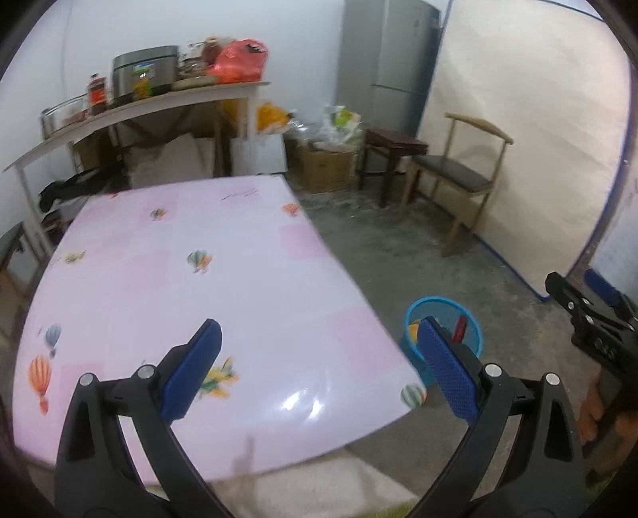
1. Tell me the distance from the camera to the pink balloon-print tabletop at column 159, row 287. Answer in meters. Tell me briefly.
I'd say 0.293 meters.
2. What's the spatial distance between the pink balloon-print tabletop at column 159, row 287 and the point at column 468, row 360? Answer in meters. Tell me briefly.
roughly 0.360 meters
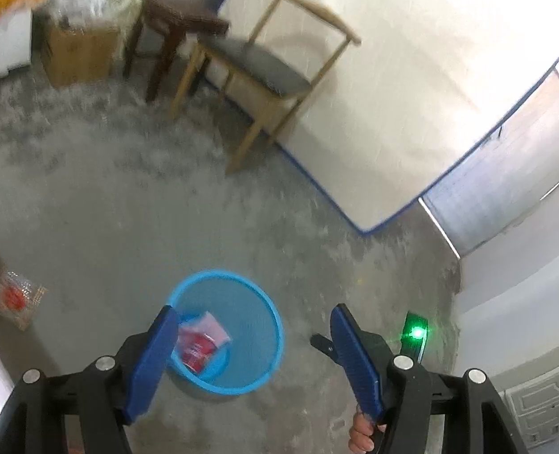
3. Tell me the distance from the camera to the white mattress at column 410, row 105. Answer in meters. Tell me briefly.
I'd say 0.986 meters.
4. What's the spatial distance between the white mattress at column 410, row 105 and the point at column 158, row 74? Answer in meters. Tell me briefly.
roughly 1.062 meters
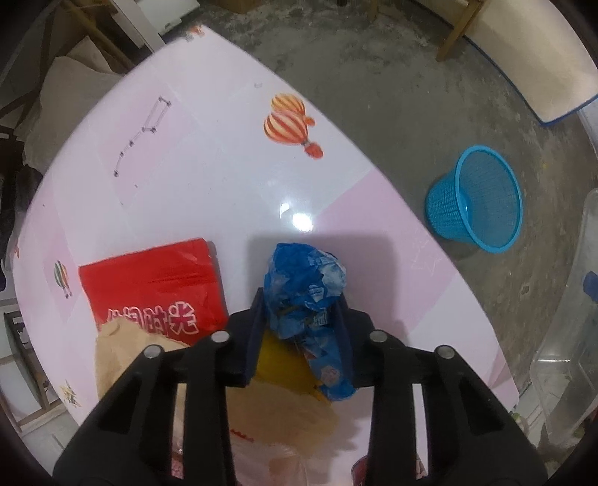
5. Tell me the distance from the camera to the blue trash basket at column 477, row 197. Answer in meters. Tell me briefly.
I'd say 0.528 meters.
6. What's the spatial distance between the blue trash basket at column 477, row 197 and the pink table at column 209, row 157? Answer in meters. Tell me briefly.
roughly 0.704 meters
